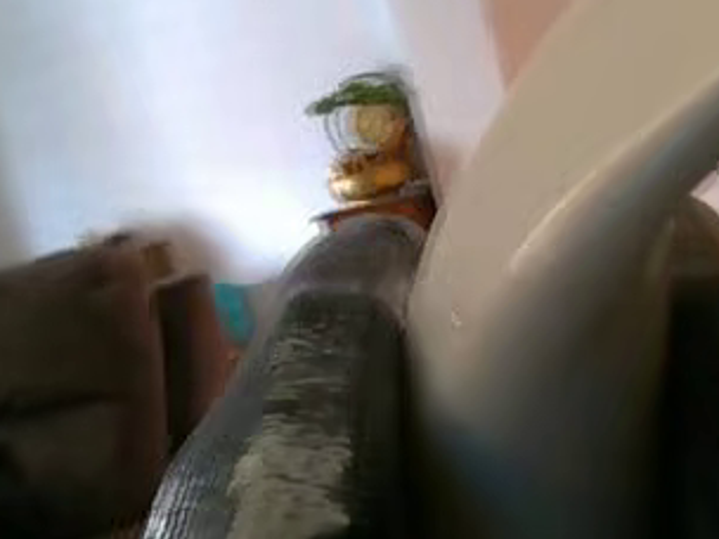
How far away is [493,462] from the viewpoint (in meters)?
0.07

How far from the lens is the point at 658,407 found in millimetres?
63

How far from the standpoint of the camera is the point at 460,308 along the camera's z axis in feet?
0.22

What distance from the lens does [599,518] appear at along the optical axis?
0.223 feet

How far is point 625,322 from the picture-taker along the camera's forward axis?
60 millimetres

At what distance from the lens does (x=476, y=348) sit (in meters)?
0.07

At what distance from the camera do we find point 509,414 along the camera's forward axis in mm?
66
